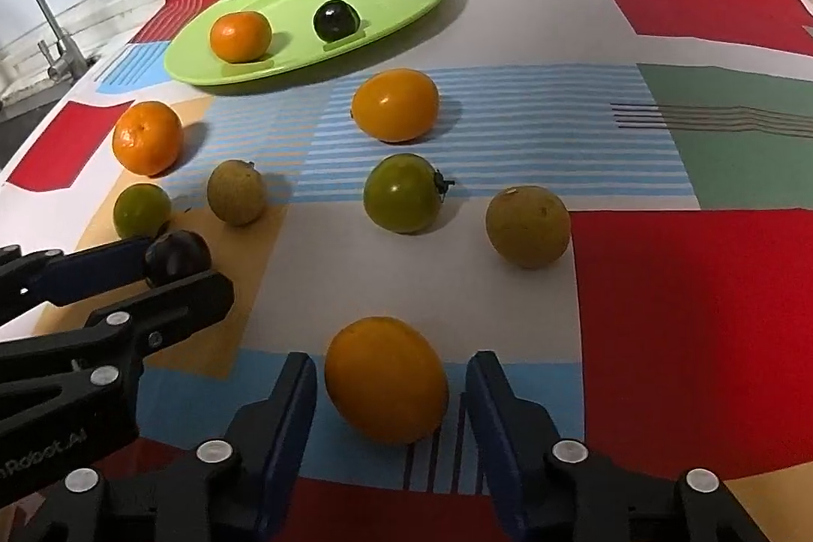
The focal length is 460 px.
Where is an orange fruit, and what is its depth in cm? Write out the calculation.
Position in the image: (394, 108)
Endpoints: (351, 105), (439, 105)
Span in the image = 439 - 351 = 88 px
Actual span ≈ 3.8 cm
Distance from the camera = focal length * actual span / span in the image = 460 * 3.8 / 88 = 19.9 cm
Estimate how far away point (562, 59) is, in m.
0.227
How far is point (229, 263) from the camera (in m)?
0.176
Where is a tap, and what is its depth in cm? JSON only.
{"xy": [73, 61], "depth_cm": 41.8}
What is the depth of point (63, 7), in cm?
45.7
